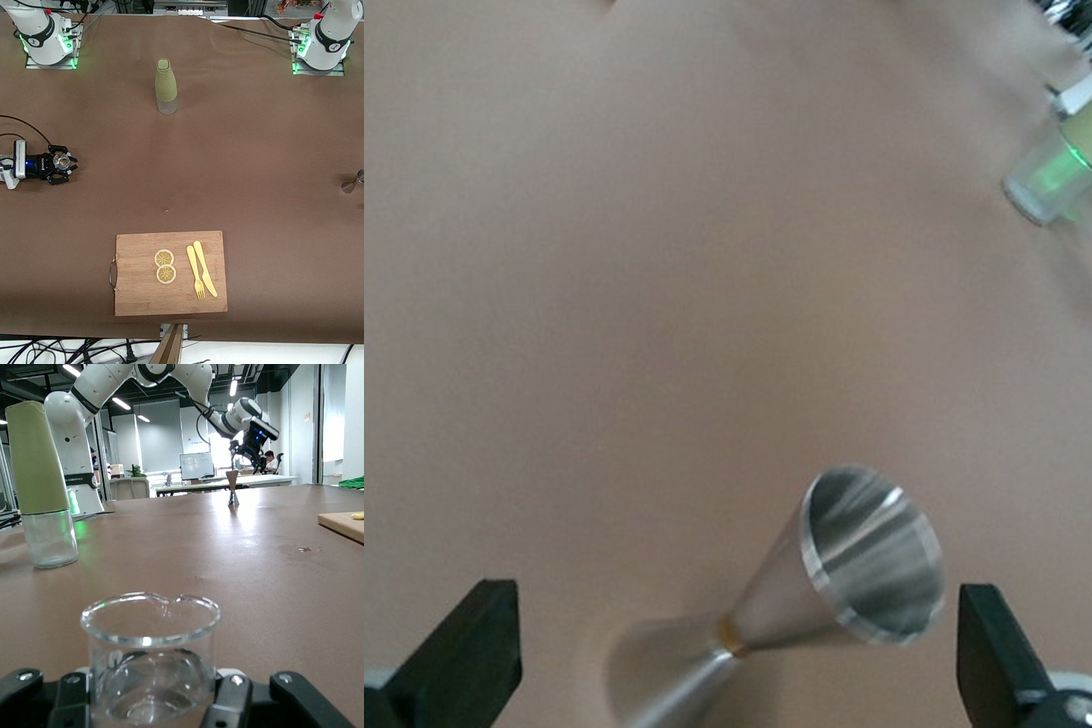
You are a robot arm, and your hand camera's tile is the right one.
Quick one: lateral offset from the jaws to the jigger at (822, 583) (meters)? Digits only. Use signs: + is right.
0.019
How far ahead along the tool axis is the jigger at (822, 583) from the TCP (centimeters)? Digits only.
3.0
